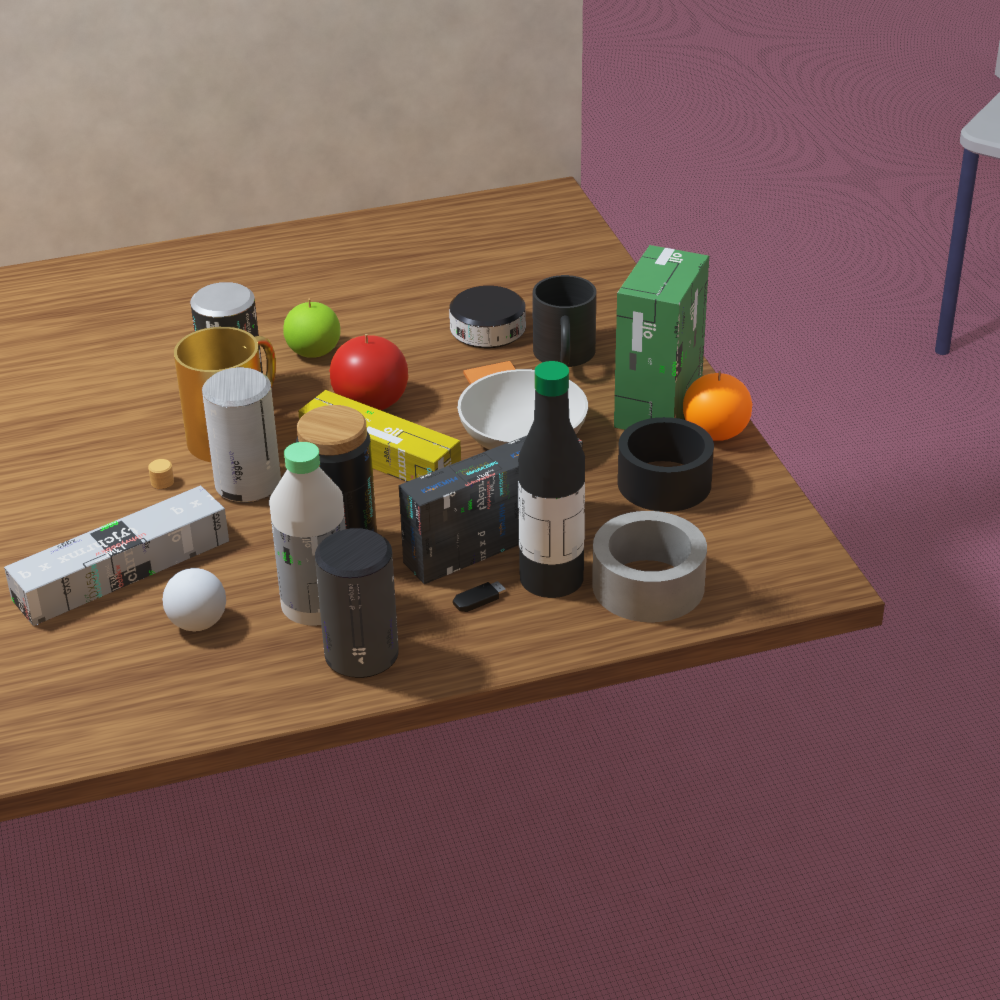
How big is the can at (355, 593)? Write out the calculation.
Actual size ≈ 13.2 cm
Endpoints: (352, 529), (361, 677)
Size in pixels = √((361 - 352)² + (677 - 529)²) = 148 px
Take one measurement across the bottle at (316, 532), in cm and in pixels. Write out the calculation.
Actual size ≈ 5.9 cm
Endpoints: (273, 536), (340, 530)
Size in pixels = √((340 - 273)² + (536 - 530)²) = 67 px
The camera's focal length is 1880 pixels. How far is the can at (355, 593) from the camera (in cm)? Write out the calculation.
Depth = focal length × actual size / size in pixels = 1880 × 13.2 / 148 = 167.7 cm
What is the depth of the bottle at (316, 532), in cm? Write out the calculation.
Depth = focal length × actual size / size in pixels = 1880 × 5.9 / 67 = 165.6 cm
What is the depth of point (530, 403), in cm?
197.2
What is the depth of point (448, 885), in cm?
257.9
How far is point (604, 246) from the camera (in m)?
2.259
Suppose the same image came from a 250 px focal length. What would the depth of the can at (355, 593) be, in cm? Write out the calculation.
Depth = focal length × actual size / size in pixels = 250 × 13.2 / 148 = 22.3 cm
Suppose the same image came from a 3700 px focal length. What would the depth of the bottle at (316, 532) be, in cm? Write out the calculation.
Depth = focal length × actual size / size in pixels = 3700 × 5.9 / 67 = 325.8 cm
